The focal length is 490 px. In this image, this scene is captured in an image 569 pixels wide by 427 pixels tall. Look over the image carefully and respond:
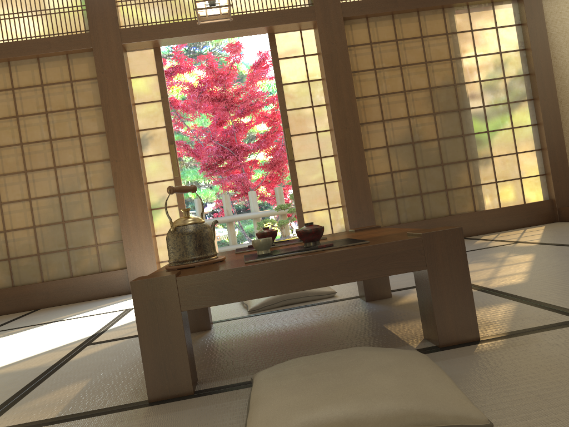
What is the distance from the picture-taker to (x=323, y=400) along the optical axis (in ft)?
3.35

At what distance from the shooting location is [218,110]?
729 centimetres

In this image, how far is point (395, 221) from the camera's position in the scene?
471cm

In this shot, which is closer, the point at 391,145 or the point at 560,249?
the point at 560,249

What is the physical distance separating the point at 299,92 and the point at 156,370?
12.3 feet

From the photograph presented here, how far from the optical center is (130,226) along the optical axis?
439 centimetres

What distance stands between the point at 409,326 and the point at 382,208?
2.99 m

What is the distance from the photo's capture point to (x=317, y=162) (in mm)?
4769

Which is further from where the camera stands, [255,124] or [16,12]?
[255,124]

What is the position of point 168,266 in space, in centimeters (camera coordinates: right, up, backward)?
(-41, -19, -175)

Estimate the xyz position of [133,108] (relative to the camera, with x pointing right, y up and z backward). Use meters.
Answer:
(-1.38, 0.96, -4.51)

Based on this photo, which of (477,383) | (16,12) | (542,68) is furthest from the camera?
(542,68)

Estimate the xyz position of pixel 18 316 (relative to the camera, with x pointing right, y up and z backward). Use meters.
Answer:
(-2.15, -0.83, -3.98)

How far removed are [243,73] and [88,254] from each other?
292 inches

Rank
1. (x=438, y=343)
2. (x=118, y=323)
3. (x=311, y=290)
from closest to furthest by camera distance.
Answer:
(x=438, y=343) < (x=311, y=290) < (x=118, y=323)

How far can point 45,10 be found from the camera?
14.6 ft

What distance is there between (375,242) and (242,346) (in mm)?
689

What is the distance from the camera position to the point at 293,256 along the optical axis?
4.93 feet

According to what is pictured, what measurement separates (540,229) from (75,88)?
14.2ft

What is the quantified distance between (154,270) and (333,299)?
233 centimetres

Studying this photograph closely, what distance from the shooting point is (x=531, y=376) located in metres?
1.17

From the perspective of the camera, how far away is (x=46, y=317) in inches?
144

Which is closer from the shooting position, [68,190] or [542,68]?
[68,190]
